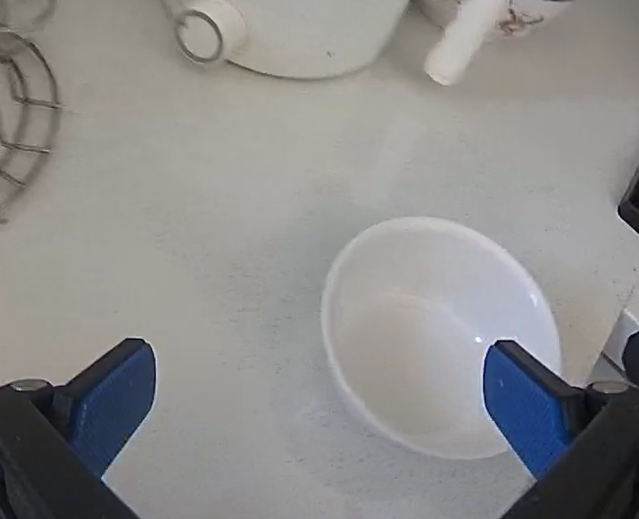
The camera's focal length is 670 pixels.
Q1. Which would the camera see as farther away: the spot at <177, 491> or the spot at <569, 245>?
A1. spot at <569, 245>

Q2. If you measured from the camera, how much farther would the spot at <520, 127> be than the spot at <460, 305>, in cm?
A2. 10.8

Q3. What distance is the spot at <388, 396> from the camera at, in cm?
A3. 32.0

